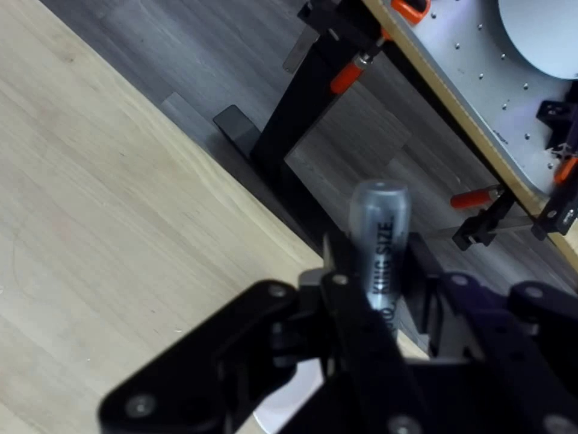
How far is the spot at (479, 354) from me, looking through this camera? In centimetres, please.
9.2 cm

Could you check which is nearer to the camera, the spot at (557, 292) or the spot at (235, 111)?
the spot at (557, 292)

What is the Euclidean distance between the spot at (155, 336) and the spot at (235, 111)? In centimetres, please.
92.2 cm

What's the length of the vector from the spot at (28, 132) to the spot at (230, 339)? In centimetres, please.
32.3 cm

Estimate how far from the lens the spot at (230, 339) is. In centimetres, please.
10.0 cm

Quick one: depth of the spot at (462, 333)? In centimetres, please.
10.5 cm

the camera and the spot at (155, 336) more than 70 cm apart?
no

